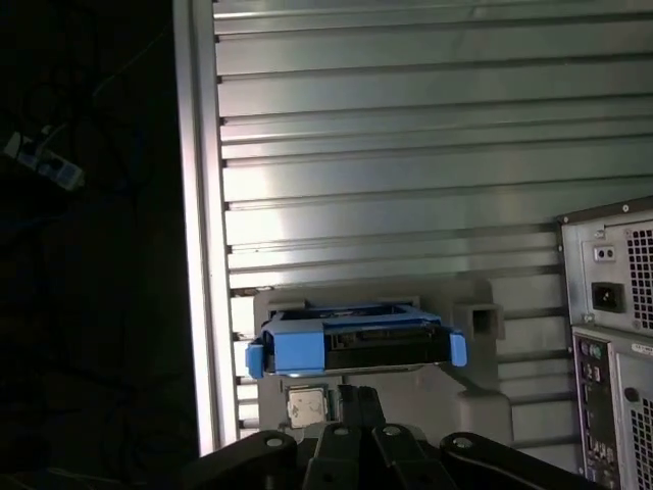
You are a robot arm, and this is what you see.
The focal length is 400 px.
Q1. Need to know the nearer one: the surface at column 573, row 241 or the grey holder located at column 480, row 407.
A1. The grey holder located at column 480, row 407.

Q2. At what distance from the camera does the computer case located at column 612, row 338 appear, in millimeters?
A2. 312 millimeters.

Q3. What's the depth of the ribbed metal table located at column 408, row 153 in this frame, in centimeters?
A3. 37.7 centimeters.

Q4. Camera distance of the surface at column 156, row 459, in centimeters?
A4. 117.2 centimeters.

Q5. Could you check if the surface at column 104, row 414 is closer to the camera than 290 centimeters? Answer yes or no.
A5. Yes.

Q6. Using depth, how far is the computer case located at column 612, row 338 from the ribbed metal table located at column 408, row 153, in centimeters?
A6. 22.6 centimeters.

